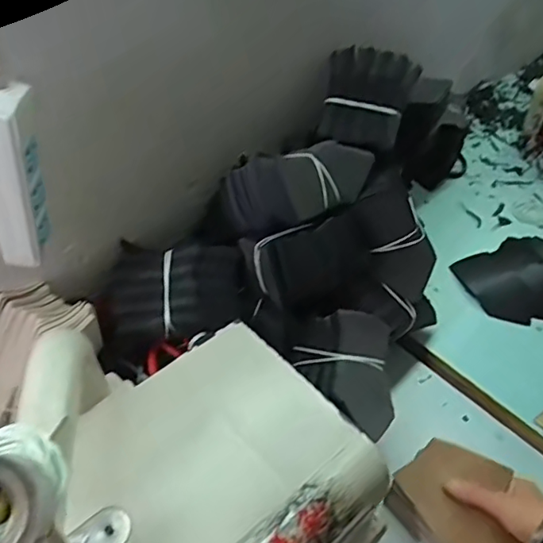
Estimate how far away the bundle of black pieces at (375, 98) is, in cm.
74.1
